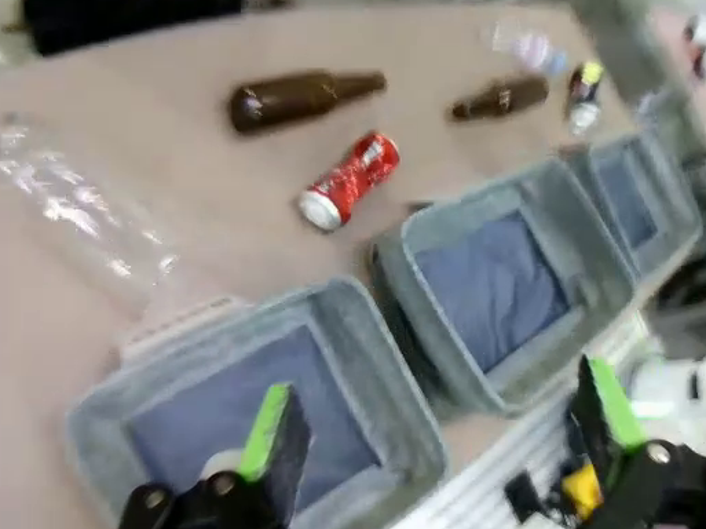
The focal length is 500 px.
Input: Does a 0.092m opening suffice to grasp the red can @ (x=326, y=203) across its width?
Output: Yes.
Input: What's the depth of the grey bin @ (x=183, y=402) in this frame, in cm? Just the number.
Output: 39.5
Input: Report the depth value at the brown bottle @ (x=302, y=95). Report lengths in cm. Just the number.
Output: 50.5
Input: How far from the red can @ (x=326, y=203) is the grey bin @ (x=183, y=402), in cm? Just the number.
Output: 23.4
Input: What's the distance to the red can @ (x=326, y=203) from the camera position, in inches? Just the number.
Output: 19.0
